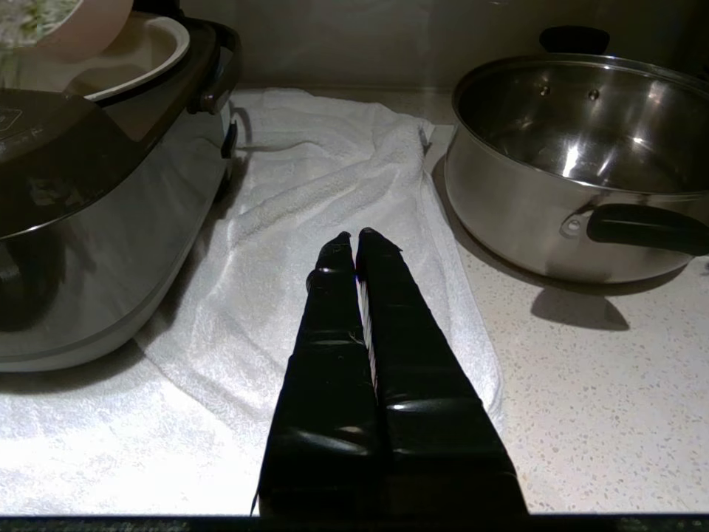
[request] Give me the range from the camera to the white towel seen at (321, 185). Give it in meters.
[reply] About 0.494 m
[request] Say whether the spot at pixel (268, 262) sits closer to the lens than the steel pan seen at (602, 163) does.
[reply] Yes
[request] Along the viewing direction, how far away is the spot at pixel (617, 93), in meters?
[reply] About 0.501 m
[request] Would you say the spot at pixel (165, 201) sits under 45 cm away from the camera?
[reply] Yes
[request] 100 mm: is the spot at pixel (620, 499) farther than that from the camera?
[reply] Yes
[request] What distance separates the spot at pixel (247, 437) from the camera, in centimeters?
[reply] About 31.0 cm
